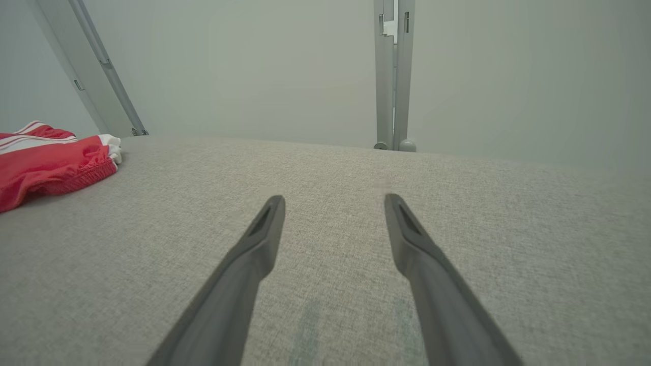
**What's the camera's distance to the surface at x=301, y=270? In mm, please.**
156

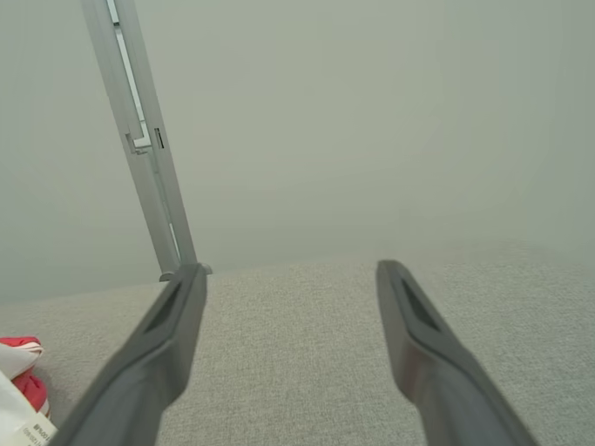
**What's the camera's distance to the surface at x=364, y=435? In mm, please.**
261

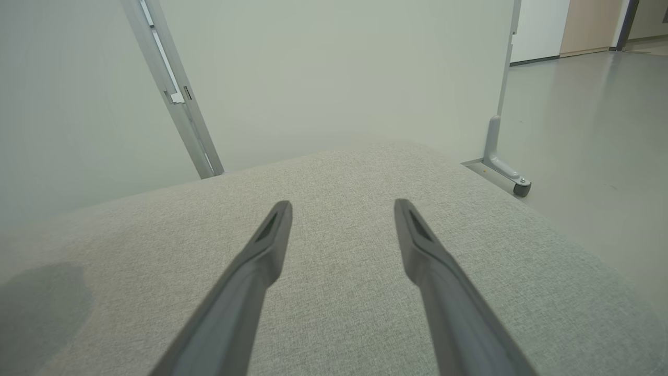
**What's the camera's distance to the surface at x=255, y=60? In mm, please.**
682

